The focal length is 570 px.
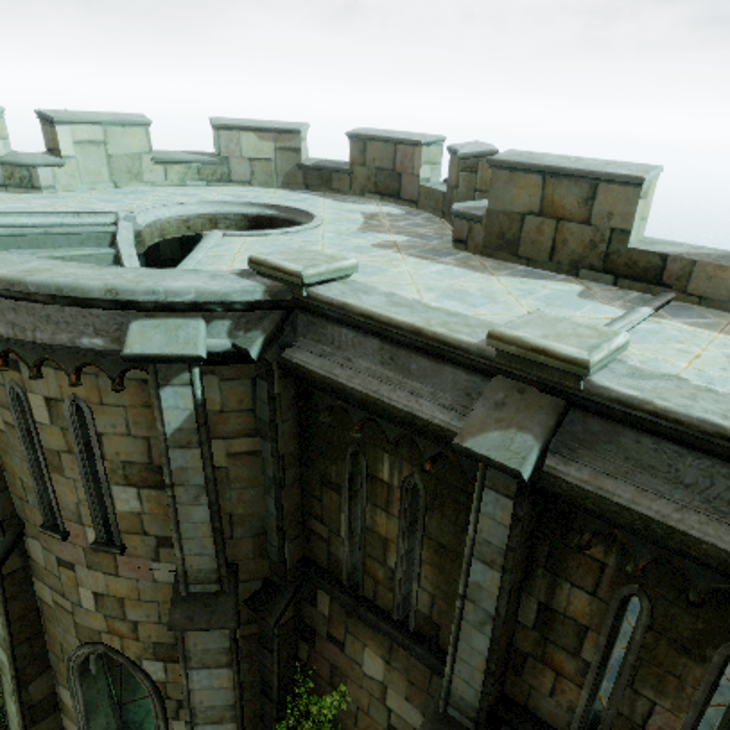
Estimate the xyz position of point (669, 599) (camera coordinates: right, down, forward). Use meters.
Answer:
(2.81, 2.16, 4.92)

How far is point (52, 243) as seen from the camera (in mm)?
10596

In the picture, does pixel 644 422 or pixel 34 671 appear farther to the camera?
pixel 34 671

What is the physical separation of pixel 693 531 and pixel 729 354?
2.38 meters

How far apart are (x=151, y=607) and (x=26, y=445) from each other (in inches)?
123

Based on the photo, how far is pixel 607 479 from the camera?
4838 mm

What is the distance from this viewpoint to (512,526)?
17.6 ft

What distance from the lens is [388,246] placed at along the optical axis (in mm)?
9801

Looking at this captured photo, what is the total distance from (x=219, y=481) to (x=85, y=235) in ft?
17.8

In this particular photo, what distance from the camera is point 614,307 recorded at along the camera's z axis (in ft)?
23.4

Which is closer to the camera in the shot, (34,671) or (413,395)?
(413,395)

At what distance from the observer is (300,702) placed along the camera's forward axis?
9.79 meters

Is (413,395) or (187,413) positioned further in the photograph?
(187,413)

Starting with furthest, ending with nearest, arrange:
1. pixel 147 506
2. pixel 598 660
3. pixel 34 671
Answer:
pixel 34 671
pixel 147 506
pixel 598 660

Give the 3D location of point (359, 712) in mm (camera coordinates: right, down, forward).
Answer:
(-81, 5650, 8847)

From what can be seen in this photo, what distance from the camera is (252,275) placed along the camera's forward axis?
7.32 m

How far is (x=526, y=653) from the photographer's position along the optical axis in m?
6.32

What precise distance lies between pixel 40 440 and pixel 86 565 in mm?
2263

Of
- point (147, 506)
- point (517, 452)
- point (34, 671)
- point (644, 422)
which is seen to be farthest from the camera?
point (34, 671)

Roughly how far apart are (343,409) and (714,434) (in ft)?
14.0

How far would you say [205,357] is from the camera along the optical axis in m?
6.79

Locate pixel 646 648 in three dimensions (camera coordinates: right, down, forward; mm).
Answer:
(2762, 2777, 5207)

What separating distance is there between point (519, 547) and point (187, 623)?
5481 mm
